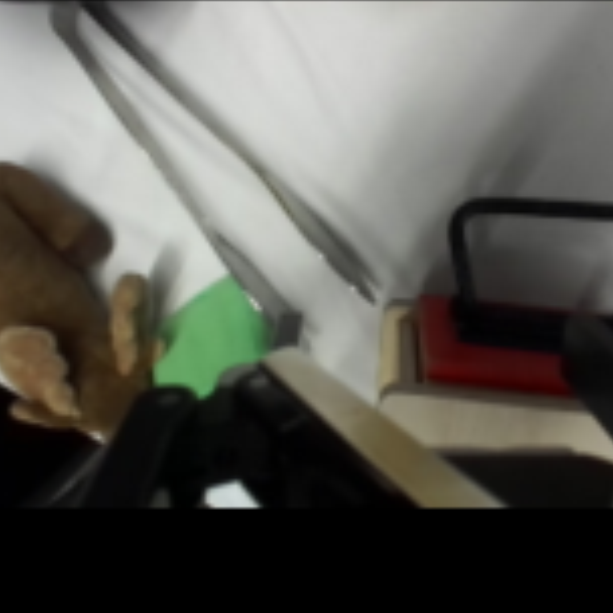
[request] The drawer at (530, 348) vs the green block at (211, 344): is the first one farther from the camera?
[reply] Nope.
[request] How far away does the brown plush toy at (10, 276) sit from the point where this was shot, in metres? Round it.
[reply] 0.27 m.
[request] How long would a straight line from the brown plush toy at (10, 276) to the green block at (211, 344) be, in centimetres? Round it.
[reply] 11 cm.
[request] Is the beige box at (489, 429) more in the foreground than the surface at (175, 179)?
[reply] Yep.
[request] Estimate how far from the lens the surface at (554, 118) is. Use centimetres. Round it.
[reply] 25 cm.
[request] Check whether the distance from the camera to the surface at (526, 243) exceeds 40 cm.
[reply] Nope.
